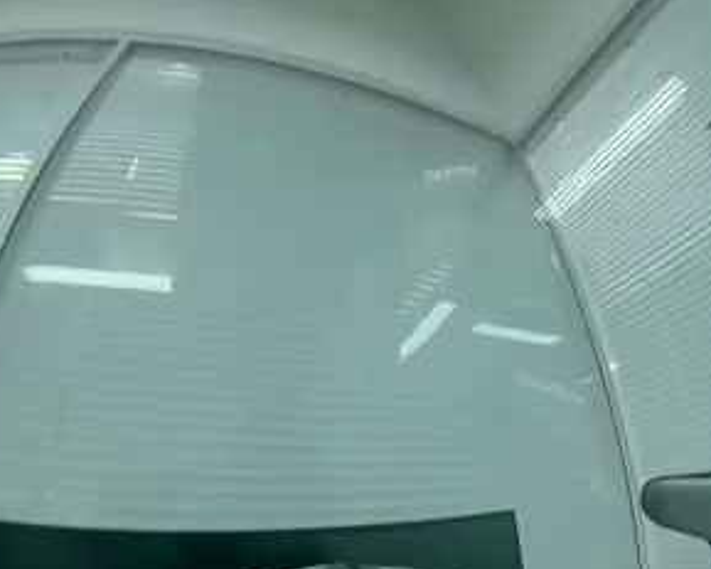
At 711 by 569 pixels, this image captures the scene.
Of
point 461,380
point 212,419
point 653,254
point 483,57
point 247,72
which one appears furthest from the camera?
point 483,57

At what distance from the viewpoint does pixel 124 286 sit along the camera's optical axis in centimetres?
49.9

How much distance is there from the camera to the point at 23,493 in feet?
1.002

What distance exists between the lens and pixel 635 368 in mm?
688

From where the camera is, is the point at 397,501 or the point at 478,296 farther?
the point at 478,296

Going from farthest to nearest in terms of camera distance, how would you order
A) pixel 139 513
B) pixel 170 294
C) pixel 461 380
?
pixel 461 380 > pixel 170 294 > pixel 139 513

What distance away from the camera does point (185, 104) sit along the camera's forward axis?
76.6cm

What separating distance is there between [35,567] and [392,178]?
2.782 ft

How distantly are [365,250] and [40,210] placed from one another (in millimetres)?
561

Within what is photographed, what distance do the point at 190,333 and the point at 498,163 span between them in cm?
95.4

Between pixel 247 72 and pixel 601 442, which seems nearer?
pixel 601 442

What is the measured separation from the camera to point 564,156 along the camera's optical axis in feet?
3.255

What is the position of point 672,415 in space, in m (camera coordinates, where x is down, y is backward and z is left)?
(0.223, -0.583, -0.644)

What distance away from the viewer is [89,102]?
694mm

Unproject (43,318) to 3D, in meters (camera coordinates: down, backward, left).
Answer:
(0.024, -0.433, 0.434)

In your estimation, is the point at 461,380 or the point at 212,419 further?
the point at 461,380

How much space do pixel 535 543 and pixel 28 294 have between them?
880mm

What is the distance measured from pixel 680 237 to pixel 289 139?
2.758 ft

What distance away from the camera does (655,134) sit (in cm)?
74.3

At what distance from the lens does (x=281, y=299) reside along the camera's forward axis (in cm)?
57.2

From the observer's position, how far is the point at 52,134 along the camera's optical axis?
24.13 inches

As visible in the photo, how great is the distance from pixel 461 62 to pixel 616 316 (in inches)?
44.86

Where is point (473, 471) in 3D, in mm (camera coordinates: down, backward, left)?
(285, -513, -189)
